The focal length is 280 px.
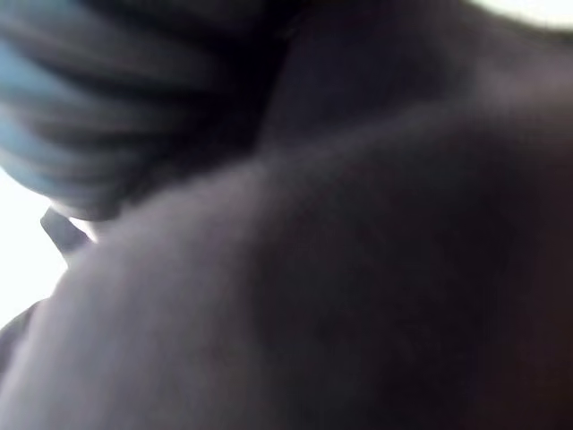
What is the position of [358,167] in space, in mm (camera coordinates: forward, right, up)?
(60, 18, 13)

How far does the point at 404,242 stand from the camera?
5.2cm

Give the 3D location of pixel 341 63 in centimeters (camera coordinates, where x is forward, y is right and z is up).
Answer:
(6.9, 1.7, 4.0)

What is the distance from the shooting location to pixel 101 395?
44 millimetres

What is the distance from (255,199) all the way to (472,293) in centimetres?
4.6

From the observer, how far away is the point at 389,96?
66 millimetres

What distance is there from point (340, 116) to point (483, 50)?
0.120ft

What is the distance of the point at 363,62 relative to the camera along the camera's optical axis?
0.07 metres

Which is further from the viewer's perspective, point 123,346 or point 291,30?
point 291,30

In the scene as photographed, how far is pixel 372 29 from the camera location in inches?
2.75

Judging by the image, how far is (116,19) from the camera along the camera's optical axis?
0.06 meters

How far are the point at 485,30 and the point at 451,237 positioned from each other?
55mm

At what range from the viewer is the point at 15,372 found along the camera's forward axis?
0.05m

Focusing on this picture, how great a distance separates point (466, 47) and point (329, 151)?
0.04 m

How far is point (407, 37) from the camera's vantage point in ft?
0.23

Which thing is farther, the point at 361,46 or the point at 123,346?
the point at 361,46

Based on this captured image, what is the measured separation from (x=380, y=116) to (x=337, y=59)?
1.8cm

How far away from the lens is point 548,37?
0.07m

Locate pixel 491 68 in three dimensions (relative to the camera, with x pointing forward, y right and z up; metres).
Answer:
(0.065, 0.051, 0.036)
